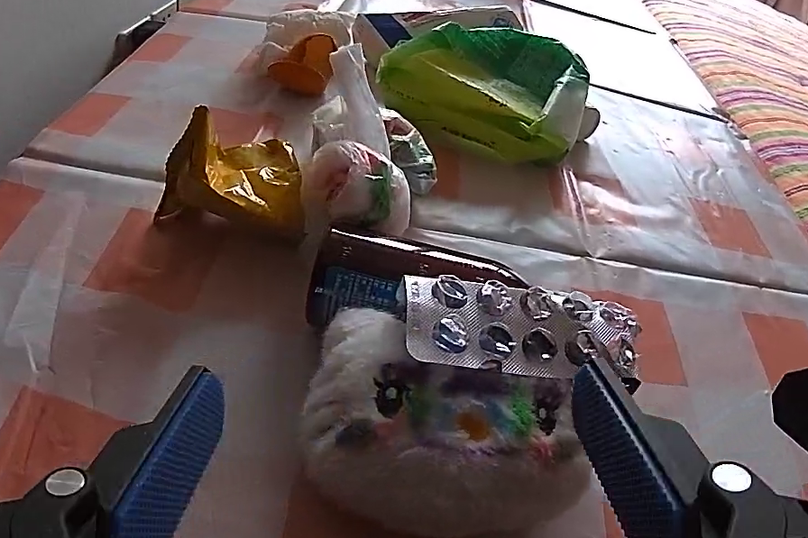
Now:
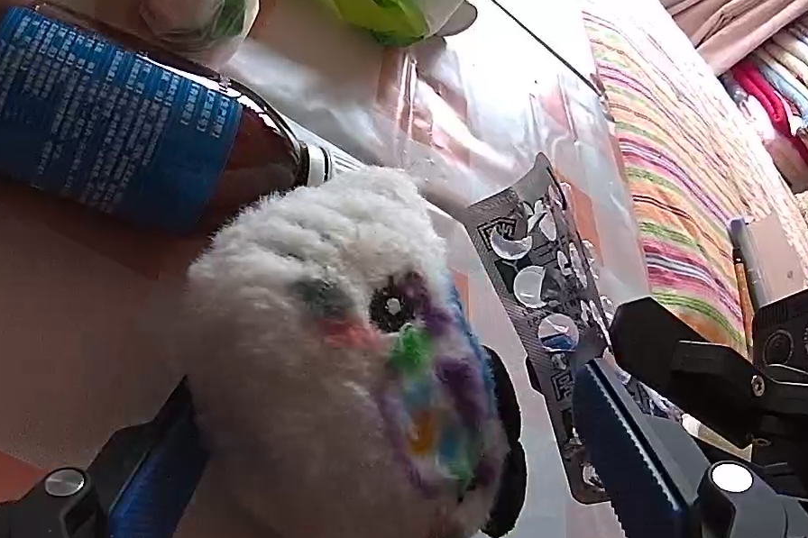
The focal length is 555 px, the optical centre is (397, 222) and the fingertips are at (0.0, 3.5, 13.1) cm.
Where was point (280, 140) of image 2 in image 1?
[498, 273]
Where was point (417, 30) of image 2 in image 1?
[562, 147]
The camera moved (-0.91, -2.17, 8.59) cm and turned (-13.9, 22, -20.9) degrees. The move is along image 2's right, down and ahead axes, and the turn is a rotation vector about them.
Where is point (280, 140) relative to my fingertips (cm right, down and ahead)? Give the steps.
Match in image 1: (498, 273)
Lens distortion: too large to triangulate
Estimated depth ≈ 13.6 cm
Right of the camera = (x − centre x) × depth / focal length = (280 − 397) × 13.6 / 555 = -2.9 cm
Down from the camera = (y − centre y) × depth / focal length = (140 − 222) × 13.6 / 555 = -2.0 cm
Offset = (right, down, depth) − fingertips = (-2.9, -2.0, 13.6) − (0.0, 3.5, 13.1) = (-2.9, -5.5, 0.5) cm
Between the fingers? no
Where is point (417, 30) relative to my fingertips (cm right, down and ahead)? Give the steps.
Match in image 1: (562, 147)
Lens distortion: too large to triangulate
Estimated depth ≈ 24.5 cm
Right of the camera ≈ 0.9 cm
Down from the camera ≈ -8.9 cm
Offset = (right, down, depth) − fingertips = (0.9, -8.9, 24.5) − (0.0, 3.5, 13.1) = (0.9, -12.4, 11.4) cm
Between the fingers? no
